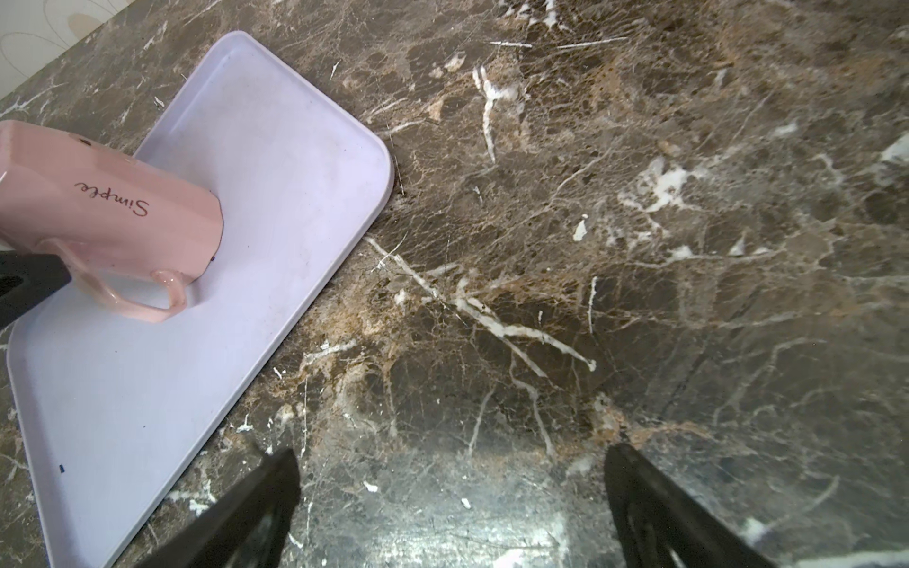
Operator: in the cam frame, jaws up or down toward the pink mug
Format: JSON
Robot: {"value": "up"}
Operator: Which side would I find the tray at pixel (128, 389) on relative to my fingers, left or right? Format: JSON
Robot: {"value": "left"}
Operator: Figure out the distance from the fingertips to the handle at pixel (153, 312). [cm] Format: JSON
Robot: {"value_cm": 26.9}
